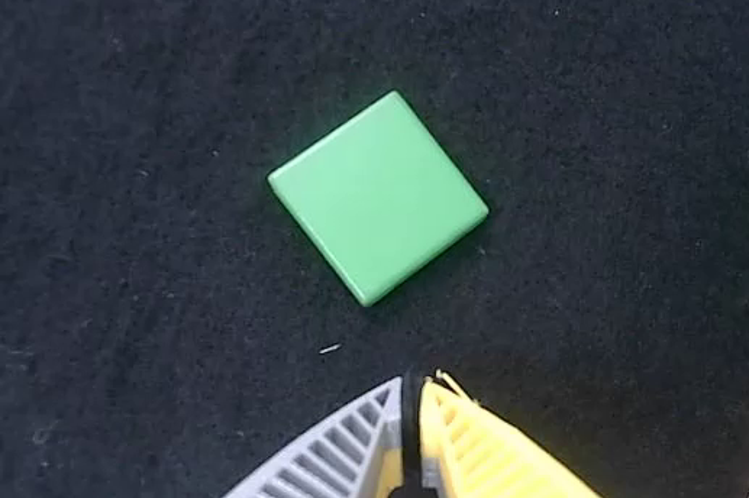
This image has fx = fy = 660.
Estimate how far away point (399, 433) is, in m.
0.120
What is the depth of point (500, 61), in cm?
15.8
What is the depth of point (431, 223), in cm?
14.4
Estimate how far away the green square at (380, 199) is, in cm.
14.2
